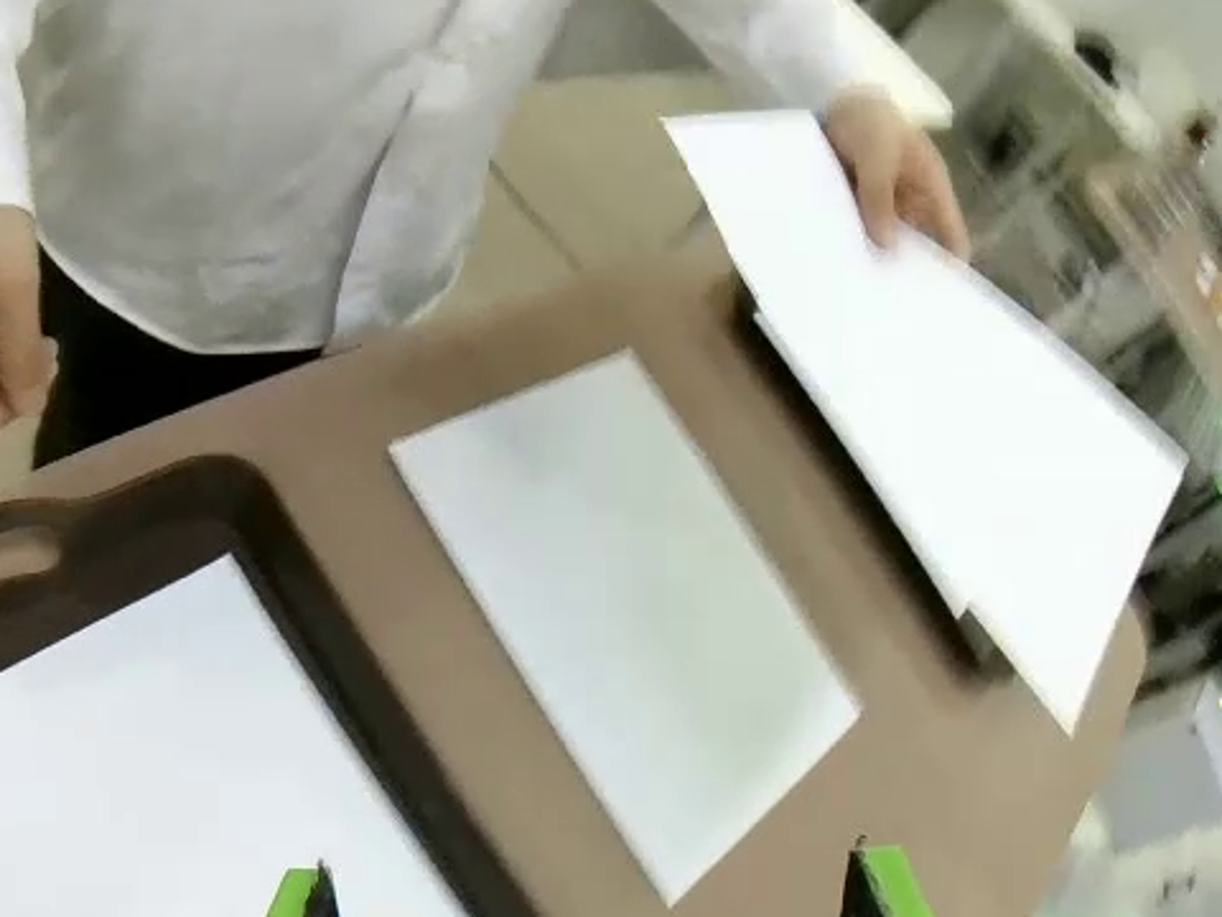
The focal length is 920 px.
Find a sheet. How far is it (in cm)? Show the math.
Pixel: (660, 643)
Opposite edges: (508, 397), (765, 810)
Apparent size = sqrt((765 - 508)^2 + (810 - 397)^2) = 486 px
Physical size: about 29.7 cm
Depth = focal length * physical size / apparent size = 920 * 29.7 / 486 = 56.2 cm
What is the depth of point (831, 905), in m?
0.534
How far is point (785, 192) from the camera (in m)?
0.429
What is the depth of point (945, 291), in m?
0.440
